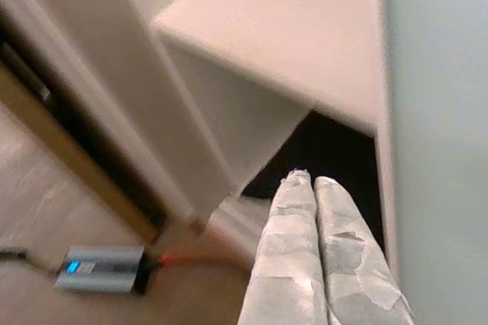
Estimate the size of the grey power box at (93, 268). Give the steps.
Actual size ≈ 23.3 cm
Edge pixels: (61, 267), (150, 270)
Apparent size = √((150 - 61)² + (270 - 267)²) = 89 px
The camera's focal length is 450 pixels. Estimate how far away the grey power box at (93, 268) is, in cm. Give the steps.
Depth = focal length · actual size / apparent size = 450 · 23.3 / 89 = 117.8 cm
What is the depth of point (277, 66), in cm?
55.4
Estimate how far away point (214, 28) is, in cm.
63.5
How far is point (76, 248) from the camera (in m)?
1.211
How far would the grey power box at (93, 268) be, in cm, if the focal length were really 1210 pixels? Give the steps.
Depth = focal length · actual size / apparent size = 1210 · 23.3 / 89 = 316.8 cm
